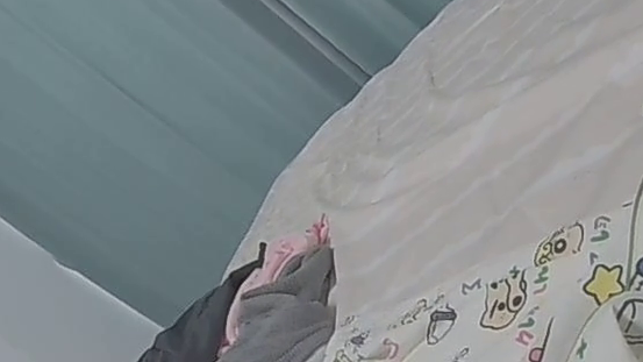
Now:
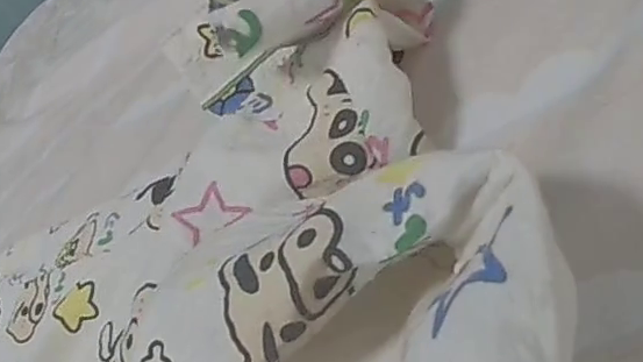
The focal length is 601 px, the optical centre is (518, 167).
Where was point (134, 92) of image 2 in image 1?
[544, 159]
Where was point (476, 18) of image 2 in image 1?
out of view
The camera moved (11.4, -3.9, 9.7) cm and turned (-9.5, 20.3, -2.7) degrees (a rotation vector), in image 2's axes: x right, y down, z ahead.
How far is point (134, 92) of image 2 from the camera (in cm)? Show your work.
Same point in image 1: (544, 159)
Lens distortion: too large to triangulate
Depth by eye: about 36.6 cm
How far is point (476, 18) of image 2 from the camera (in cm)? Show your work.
Same point in image 1: out of view, so can't triangulate
Depth by eye: about 21.4 cm
